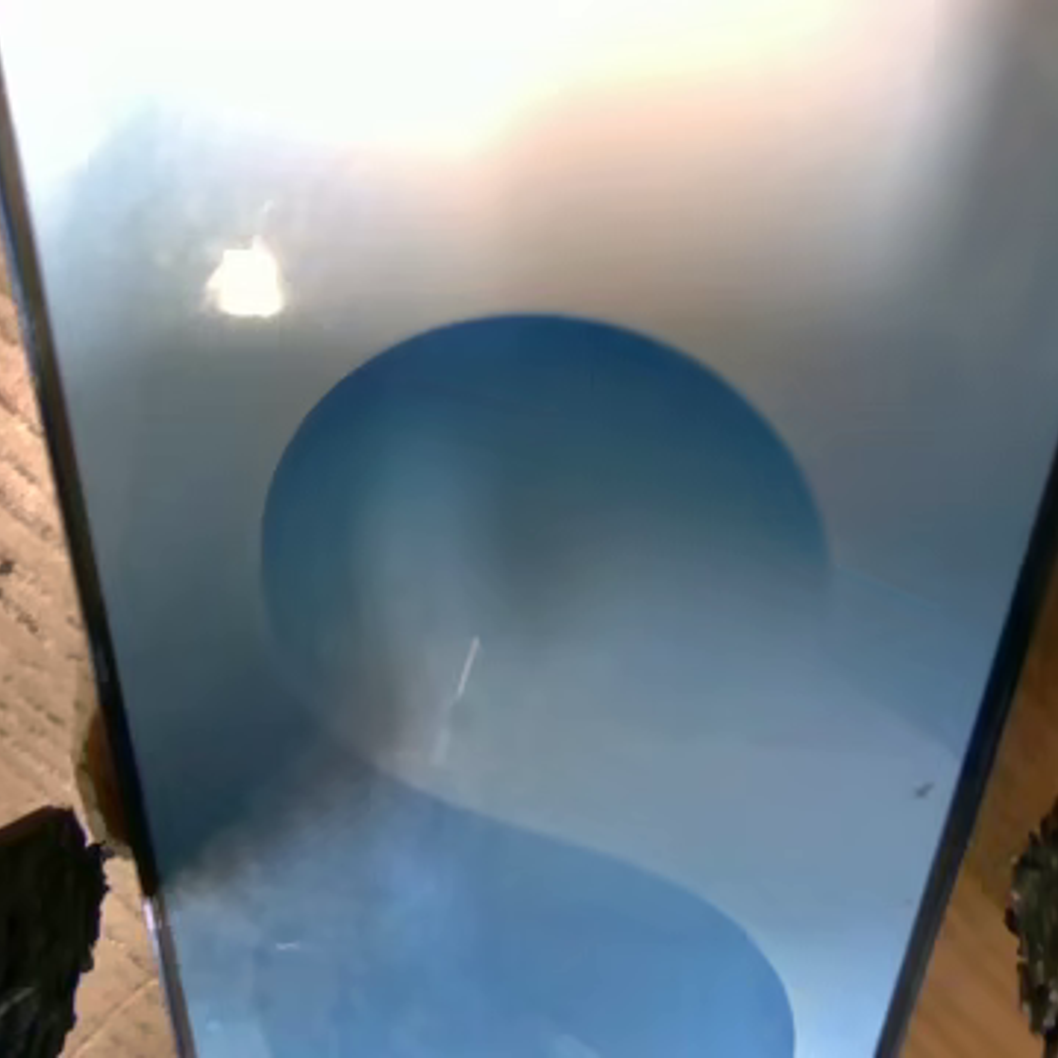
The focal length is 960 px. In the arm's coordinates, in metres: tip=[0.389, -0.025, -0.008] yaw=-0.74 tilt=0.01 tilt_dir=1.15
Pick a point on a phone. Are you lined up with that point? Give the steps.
Phone: pixel (574, 310)
Going straight down, the gripper lands at: (556, 868)
Offset right in the image ≈ 0.001 m
Offset up in the image ≈ 0.058 m
Image right, in the arm's axes = (cos(yaw), sin(yaw)) = (cos(-0.74), sin(-0.74)) = (0.738, -0.674)
Image up, in the arm's axes = (-sin(yaw), cos(yaw)) = (0.674, 0.738)
Move = offset right * image right + offset up * image up = 0.001 * (0.738, -0.674) + 0.058 * (0.674, 0.738) = (0.040, 0.042) m
New position = tip + move = (0.389, -0.025) + (0.040, 0.042) = (0.429, 0.017) m
Length of the move = sqrt(0.040^2 + 0.042^2) = 0.058 m
Lined up (within 0.02 m)? 0.058 >= 0.02, so no
